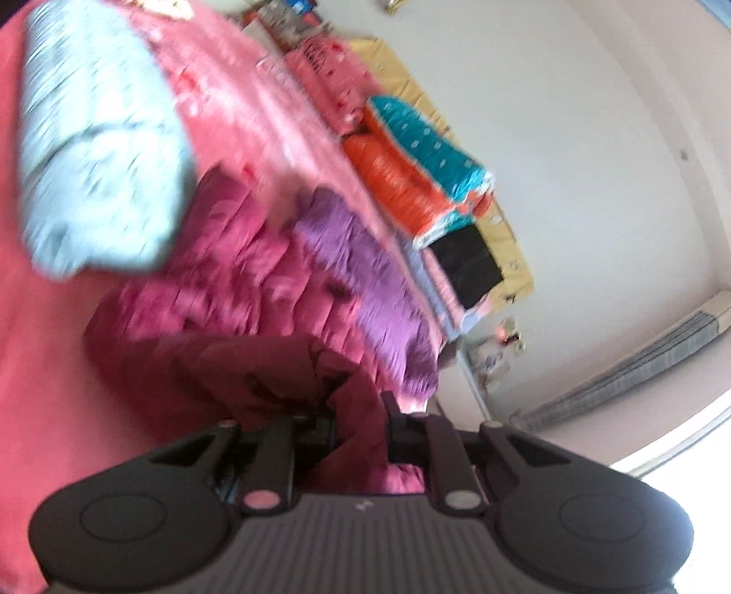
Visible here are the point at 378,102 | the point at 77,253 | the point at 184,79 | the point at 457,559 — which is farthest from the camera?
the point at 378,102

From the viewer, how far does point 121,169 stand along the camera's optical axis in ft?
0.719

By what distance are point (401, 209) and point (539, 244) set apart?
36.97 inches

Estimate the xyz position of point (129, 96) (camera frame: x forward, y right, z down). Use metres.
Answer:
(0.232, -0.242, -0.232)

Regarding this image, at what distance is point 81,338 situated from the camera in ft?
0.615

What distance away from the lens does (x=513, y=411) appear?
195.5cm

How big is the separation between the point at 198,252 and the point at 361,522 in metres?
0.290

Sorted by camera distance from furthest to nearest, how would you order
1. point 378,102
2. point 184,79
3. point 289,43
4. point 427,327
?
point 289,43 → point 378,102 → point 427,327 → point 184,79

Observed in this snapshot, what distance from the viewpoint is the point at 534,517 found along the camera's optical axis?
5.2 centimetres

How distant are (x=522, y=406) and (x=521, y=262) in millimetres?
894

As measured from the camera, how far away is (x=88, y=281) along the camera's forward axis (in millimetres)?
208

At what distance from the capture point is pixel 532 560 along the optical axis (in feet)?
0.146

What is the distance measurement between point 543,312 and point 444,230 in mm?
843

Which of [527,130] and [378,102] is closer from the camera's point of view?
[378,102]

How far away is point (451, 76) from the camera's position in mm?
1605

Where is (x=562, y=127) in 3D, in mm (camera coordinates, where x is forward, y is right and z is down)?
(1506, 1147, -1122)

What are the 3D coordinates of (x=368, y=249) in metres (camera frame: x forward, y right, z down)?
(0.708, 0.009, -0.149)

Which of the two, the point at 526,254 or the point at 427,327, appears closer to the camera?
the point at 427,327

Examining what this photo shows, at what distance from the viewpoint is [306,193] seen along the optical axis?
690mm

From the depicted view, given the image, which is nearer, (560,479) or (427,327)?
(560,479)

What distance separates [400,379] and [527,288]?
1389 millimetres

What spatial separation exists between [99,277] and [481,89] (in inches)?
82.44

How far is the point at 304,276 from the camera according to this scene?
439 mm
